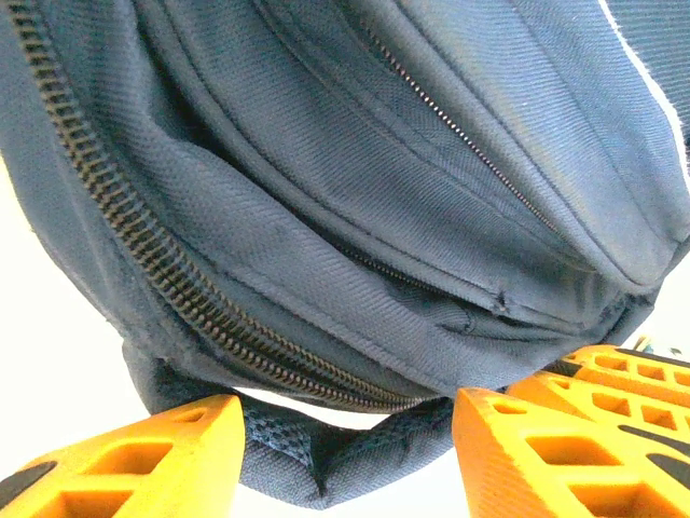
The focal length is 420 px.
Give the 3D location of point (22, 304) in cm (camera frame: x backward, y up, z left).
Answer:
(-11.3, -1.3, 8.7)

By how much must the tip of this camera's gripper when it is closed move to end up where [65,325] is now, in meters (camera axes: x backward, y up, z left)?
(-0.026, 0.014, 0.080)

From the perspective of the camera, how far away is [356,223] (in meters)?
0.090

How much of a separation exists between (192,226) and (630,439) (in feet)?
0.265

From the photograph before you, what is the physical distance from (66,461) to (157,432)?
0.54 inches

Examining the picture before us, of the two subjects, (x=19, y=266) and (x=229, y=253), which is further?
(x=19, y=266)

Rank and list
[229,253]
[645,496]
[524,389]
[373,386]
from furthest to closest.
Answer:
1. [524,389]
2. [373,386]
3. [229,253]
4. [645,496]

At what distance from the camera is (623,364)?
150 millimetres

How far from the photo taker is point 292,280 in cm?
8.3

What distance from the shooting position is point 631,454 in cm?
6.2

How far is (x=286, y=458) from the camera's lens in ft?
0.317

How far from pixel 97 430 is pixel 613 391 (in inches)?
6.53

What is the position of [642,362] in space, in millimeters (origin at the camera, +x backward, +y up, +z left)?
(-150, -38, -109)

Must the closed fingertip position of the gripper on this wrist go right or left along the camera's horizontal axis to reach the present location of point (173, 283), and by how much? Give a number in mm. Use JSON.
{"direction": "left", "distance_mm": 30}

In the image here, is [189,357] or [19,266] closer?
[189,357]

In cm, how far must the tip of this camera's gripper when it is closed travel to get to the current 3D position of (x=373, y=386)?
0.9

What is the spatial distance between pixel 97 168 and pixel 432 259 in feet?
0.229

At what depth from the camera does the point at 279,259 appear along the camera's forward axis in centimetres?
8.0

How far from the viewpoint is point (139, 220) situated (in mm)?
69

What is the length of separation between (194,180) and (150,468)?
51 mm

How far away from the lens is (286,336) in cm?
8.6

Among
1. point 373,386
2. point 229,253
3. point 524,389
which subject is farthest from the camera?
point 524,389

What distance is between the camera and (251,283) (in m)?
0.081

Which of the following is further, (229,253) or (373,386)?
(373,386)

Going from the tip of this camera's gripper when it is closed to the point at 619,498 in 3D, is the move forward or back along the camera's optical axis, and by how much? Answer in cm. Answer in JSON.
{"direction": "back", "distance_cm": 3.5}

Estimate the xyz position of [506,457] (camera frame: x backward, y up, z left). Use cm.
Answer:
(-6.5, -3.1, -2.6)

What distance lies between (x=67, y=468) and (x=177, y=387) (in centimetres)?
2.9
